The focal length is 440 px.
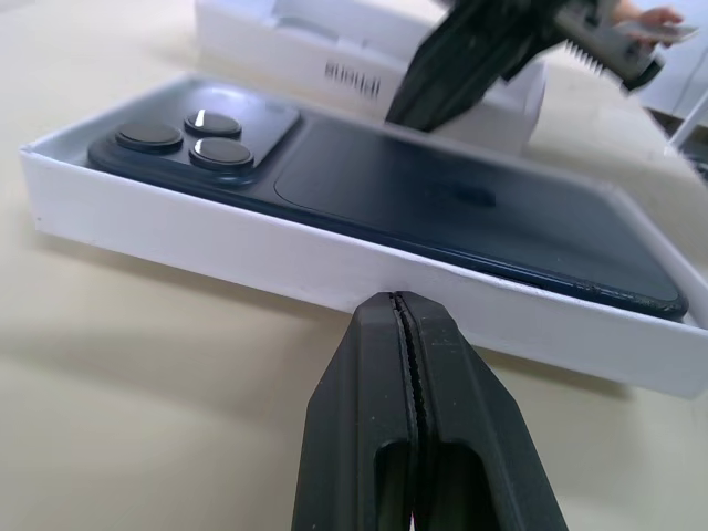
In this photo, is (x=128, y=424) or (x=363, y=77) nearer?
(x=128, y=424)

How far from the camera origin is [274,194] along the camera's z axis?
0.343ft

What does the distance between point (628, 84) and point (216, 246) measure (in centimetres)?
15.8

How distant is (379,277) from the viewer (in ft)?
0.32

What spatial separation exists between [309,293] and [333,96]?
0.534 feet

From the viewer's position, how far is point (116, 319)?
4.04 inches

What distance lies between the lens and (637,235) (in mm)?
145

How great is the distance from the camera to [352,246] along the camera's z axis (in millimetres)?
93

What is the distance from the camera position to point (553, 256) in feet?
0.35

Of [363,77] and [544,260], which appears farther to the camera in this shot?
[363,77]

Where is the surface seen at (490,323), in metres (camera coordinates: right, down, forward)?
(0.031, 0.013, 0.099)

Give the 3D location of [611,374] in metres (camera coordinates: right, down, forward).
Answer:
(0.063, 0.026, 0.106)

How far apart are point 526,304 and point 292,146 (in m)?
0.08

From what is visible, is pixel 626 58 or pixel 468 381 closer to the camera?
pixel 468 381

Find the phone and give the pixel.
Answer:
[376,194]

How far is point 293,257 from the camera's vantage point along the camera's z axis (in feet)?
0.32

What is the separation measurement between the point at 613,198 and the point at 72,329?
17.7 cm

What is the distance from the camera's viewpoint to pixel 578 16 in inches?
6.15
